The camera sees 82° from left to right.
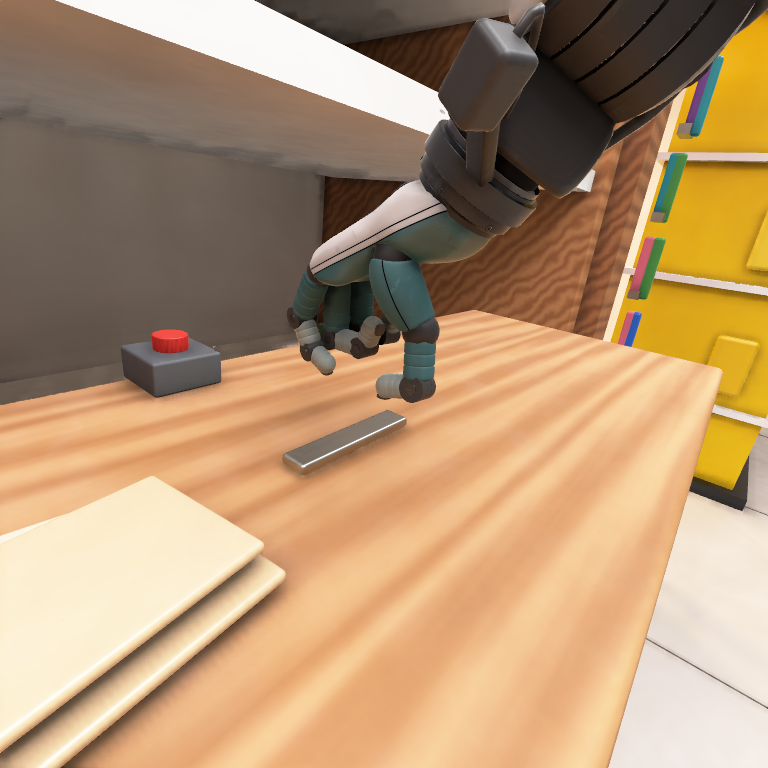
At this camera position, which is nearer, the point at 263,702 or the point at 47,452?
the point at 263,702

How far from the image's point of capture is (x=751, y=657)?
3.679ft

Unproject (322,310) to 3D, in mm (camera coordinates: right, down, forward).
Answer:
(-264, -316, 1887)

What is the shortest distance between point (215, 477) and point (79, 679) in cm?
14.0

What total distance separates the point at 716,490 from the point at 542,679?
2094 millimetres

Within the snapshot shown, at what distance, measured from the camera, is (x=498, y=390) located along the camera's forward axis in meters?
0.45

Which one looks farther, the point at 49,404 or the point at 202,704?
the point at 49,404

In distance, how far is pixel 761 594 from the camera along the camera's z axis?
4.369ft

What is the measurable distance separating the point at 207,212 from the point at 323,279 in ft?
4.38

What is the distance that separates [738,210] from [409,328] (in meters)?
1.94

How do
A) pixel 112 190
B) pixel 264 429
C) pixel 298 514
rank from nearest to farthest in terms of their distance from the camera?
1. pixel 298 514
2. pixel 264 429
3. pixel 112 190

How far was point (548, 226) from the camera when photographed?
4.038ft

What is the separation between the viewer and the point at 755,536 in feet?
5.25

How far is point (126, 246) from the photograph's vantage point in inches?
49.20

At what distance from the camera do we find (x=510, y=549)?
23.2cm

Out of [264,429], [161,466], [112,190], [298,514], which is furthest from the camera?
[112,190]

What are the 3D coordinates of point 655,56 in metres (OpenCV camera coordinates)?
(0.100, -0.121, 0.162)

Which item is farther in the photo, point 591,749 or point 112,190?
point 112,190

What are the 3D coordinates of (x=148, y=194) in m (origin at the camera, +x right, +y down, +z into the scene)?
(-0.671, -0.540, 1.252)

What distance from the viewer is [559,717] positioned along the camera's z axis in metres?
0.15

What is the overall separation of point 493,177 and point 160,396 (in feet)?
0.97

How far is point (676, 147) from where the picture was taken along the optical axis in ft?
5.46

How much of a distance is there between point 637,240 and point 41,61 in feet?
12.83
